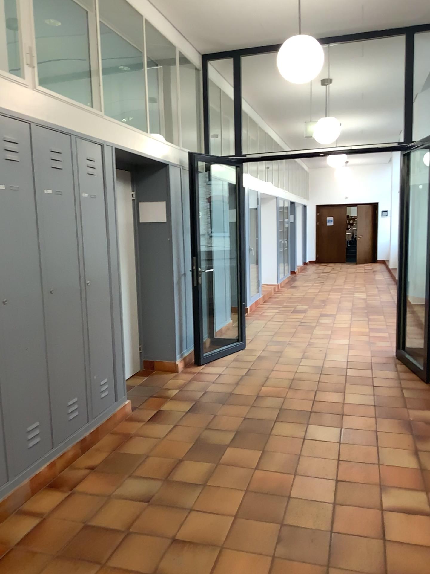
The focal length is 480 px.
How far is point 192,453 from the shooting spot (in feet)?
10.5

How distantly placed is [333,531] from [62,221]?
236 cm

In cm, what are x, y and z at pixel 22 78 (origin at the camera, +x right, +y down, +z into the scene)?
(-107, -113, 267)

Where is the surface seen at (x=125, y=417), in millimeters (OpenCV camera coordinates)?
(-708, 1088, 3803)

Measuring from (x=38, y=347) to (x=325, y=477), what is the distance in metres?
1.87

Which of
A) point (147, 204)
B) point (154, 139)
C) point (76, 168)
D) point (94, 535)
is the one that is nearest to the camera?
point (94, 535)

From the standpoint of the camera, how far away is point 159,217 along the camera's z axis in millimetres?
4926

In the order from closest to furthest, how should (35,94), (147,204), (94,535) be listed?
(94,535)
(35,94)
(147,204)

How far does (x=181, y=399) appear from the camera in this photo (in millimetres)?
4191

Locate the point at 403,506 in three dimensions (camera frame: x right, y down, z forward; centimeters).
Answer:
(101, 121, 255)

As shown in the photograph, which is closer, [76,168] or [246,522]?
[246,522]

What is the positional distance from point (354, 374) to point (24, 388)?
3.20 meters

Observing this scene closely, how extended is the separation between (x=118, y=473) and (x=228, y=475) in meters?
0.68

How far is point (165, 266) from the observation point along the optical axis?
496 centimetres

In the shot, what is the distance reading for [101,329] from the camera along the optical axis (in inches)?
141

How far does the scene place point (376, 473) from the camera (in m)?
2.89

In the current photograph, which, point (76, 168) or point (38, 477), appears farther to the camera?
point (76, 168)

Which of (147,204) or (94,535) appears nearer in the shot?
(94,535)

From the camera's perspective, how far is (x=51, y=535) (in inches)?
93.8

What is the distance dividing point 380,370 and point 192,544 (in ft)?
10.3

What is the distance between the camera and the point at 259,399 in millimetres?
4141

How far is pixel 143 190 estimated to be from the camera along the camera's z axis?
4797mm

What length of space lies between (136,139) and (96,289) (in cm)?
136
